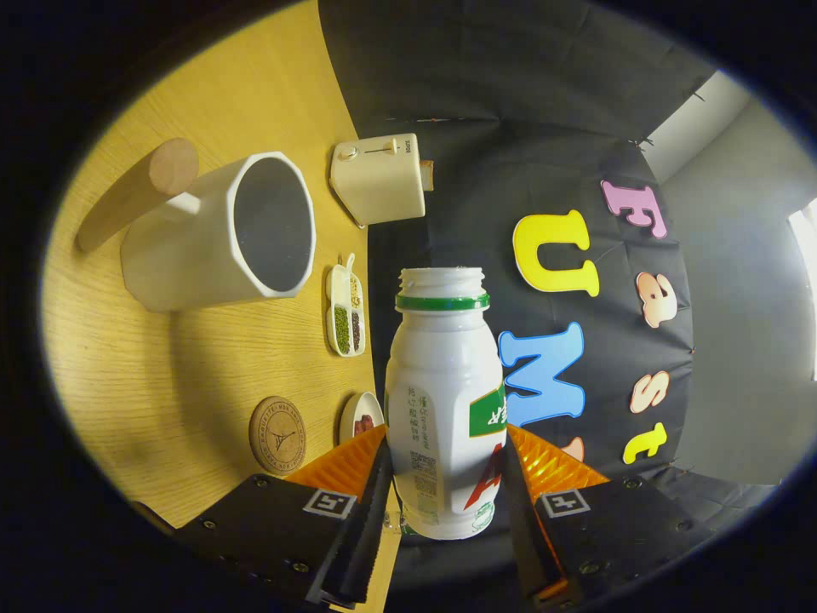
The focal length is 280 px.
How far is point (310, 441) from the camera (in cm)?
28.6
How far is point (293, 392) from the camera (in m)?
0.286
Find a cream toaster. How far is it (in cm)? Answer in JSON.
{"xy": [378, 179], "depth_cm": 43.1}
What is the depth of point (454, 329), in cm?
9.7
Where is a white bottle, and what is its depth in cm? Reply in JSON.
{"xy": [444, 400], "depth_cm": 9.4}
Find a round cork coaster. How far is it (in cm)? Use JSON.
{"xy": [277, 435], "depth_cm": 22.5}
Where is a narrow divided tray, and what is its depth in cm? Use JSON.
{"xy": [345, 311], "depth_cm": 47.2}
